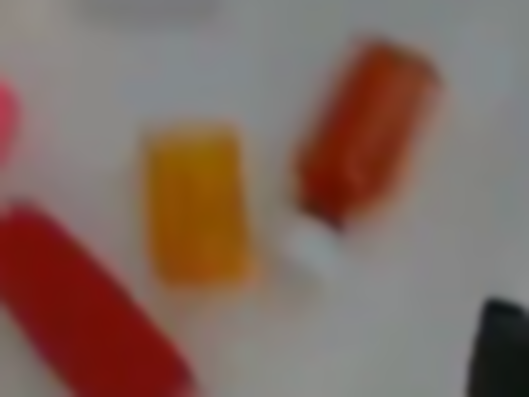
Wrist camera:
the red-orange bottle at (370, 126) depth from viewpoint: 16.1 inches
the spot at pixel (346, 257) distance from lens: 16.6 inches
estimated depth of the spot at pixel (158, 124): 17.0 inches
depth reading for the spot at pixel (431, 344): 16.2 inches
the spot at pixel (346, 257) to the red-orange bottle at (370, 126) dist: 2.5 inches
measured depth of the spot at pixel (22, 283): 14.5 inches
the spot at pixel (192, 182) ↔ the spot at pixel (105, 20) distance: 4.2 inches
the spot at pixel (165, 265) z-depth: 15.9 inches
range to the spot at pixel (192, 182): 16.1 inches
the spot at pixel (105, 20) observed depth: 17.5 inches
